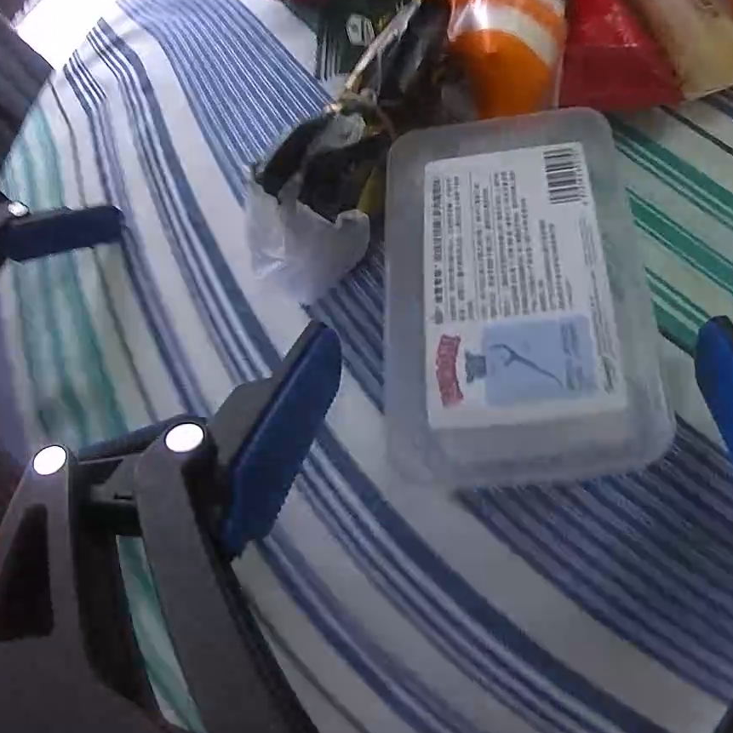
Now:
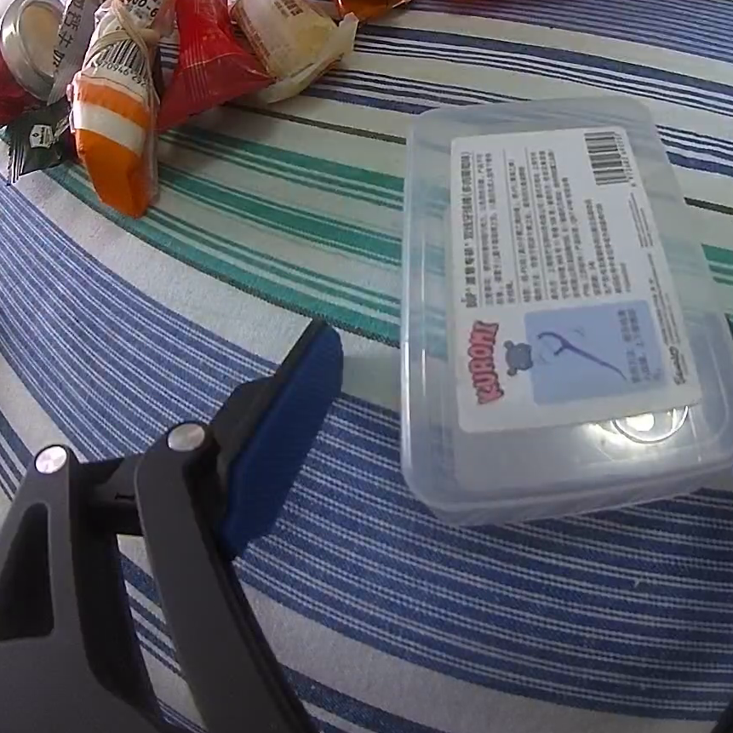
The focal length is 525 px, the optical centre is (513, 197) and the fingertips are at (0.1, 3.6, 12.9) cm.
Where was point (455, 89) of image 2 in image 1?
out of view
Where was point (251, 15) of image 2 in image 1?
out of view
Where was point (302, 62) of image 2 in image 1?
[722, 77]
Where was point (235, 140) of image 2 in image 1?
[632, 130]
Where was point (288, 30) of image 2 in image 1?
[705, 32]
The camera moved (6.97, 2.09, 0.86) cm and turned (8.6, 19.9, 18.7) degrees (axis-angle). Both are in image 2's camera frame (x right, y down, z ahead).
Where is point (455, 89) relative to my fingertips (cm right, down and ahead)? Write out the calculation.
In image 1: out of view, so can't triangulate
Depth by eye ≈ 17.7 cm
Right of the camera = (x - centre x) × depth / focal length = (455 - 513) × 17.7 / 525 = -2.0 cm
Down from the camera = (y - centre y) × depth / focal length = (89 - 197) × 17.7 / 525 = -3.6 cm
From the fingertips = (right, down, depth) - fingertips = (-2.0, -3.6, 17.7) - (0.1, 3.6, 12.9) = (-2.1, -7.2, 4.8) cm
If I closed now, would that point be between the fingertips? no
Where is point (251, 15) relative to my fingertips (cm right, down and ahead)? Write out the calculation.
In image 1: out of view, so can't triangulate
Depth by eye ≈ 17.9 cm
Right of the camera ≈ -10.3 cm
Down from the camera ≈ -7.2 cm
From the fingertips = (right, down, depth) - fingertips = (-10.3, -7.2, 17.9) - (0.1, 3.6, 12.9) = (-10.4, -10.8, 5.0) cm
If I closed now, would that point be between the fingertips? no
